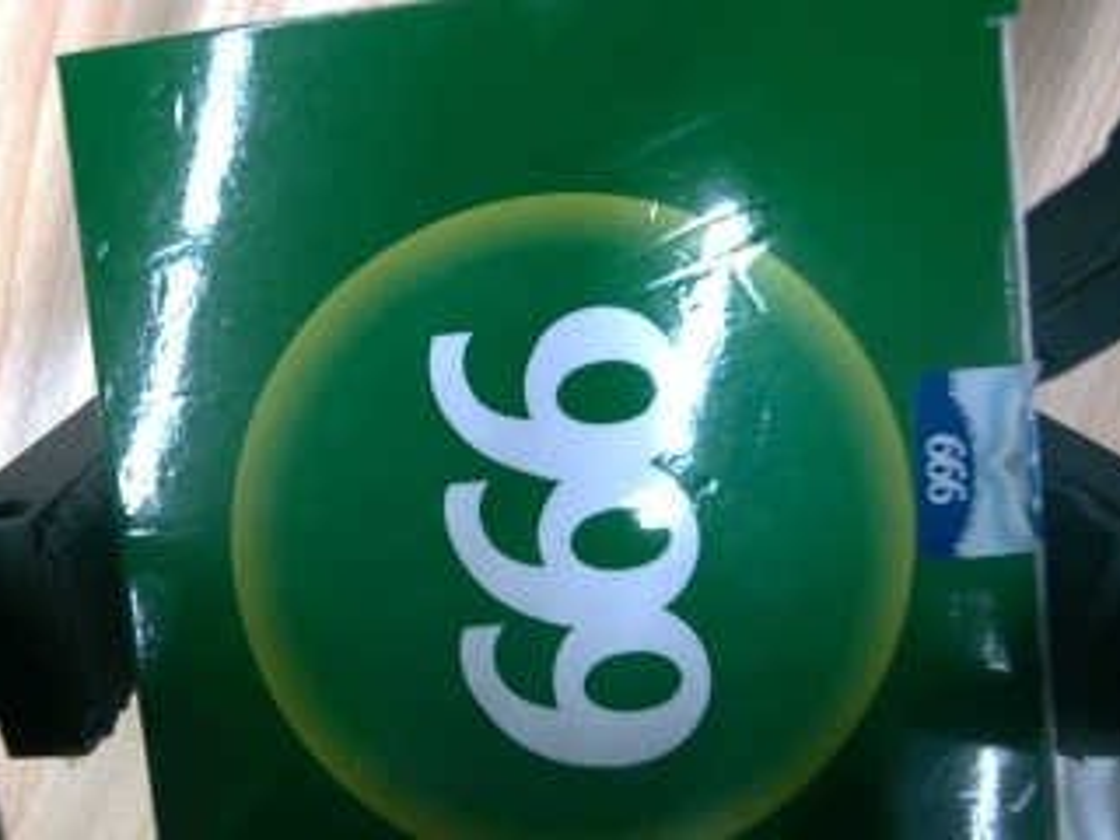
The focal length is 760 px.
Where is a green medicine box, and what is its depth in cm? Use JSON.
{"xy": [554, 271], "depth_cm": 5.6}
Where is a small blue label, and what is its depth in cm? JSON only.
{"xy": [974, 407], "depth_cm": 5.6}
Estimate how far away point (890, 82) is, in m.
0.054
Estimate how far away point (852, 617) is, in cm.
5.8
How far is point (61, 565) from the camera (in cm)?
6.5
